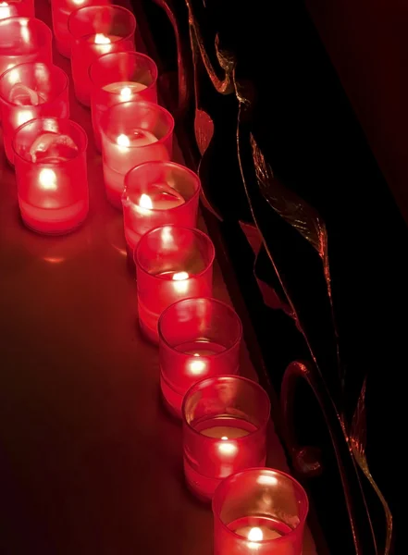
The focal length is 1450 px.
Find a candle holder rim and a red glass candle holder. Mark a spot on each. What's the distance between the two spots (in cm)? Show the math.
Candle holder rim: at (264, 471), depth: about 82.6 cm
Red glass candle holder: at (223, 430), depth: about 89.0 cm
Offset in the image plane: about 2.8 cm
Depth offset = 89.0 - 82.6 = 6.4 cm
Distance = sqrt(offset in the image plane^2 + depth offset^2) = sqrt(2.8^2 + 6.4^2) = 7.0 cm
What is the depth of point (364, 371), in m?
0.724
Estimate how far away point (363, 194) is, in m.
0.823
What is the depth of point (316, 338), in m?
0.770
